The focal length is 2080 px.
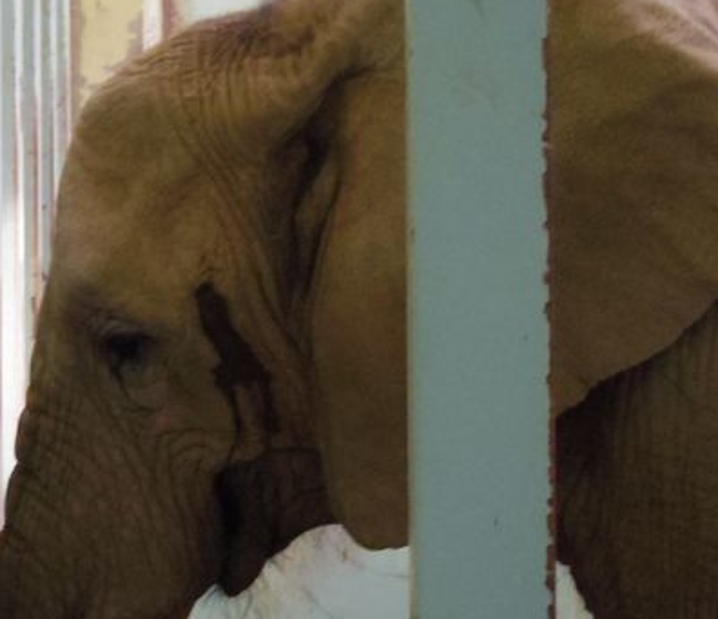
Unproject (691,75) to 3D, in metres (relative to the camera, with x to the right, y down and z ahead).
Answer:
(0.37, -0.26, 2.30)

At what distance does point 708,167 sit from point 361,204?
412 mm

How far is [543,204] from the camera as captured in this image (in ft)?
4.53

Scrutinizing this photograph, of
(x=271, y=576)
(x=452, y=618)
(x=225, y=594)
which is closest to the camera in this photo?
(x=452, y=618)

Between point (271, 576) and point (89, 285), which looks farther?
point (271, 576)

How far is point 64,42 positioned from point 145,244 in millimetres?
1782

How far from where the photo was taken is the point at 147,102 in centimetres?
265

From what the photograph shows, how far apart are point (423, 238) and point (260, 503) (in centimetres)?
142

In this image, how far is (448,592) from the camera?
54.7 inches

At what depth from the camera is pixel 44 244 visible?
4.00 meters

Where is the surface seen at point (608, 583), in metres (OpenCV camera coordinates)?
(0.31, 0.34, 2.56)

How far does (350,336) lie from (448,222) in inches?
44.7

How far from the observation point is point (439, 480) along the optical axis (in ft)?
4.52

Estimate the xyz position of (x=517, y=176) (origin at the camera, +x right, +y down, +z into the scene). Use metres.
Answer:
(0.10, -0.09, 1.38)

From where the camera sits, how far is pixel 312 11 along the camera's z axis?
2.61 metres

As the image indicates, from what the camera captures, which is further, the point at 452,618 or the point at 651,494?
the point at 651,494

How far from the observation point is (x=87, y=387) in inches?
106

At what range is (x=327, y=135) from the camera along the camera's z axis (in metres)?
2.57

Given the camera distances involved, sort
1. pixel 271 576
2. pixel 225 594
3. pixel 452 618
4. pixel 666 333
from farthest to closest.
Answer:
pixel 271 576 > pixel 225 594 > pixel 666 333 > pixel 452 618

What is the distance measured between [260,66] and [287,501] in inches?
22.7

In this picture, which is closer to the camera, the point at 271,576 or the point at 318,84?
the point at 318,84

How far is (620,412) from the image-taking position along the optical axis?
2.45 meters

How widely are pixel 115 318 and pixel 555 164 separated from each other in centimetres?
62
